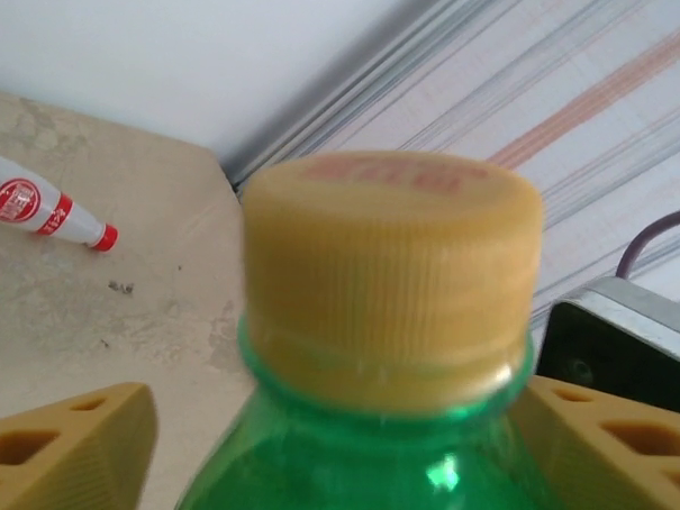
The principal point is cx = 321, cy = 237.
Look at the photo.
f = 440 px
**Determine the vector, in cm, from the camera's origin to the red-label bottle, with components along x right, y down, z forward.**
[-27.4, -3.2, 39.1]

